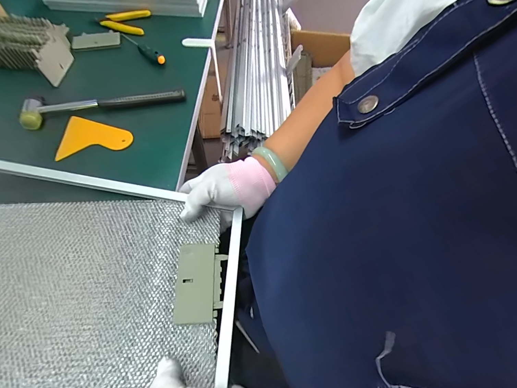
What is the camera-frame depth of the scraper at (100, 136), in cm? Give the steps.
Edge pixels: (56, 150), (133, 136)
Real size across the line of sight ≈ 11.7 cm
Size in pixels = √((133 - 56)² + (150 - 136)²) = 78 px
Focal length ≈ 260 px
Depth = focal length × real size / size in pixels = 260 × 11.7 / 78 = 39.0 cm
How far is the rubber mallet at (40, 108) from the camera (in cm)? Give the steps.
Edge pixels: (20, 109), (183, 100)
Real size across the line of sight ≈ 26.0 cm
Size in pixels = √((183 - 20)² + (109 - 100)²) = 163 px
Depth = focal length × real size / size in pixels = 260 × 26.0 / 163 = 41.5 cm
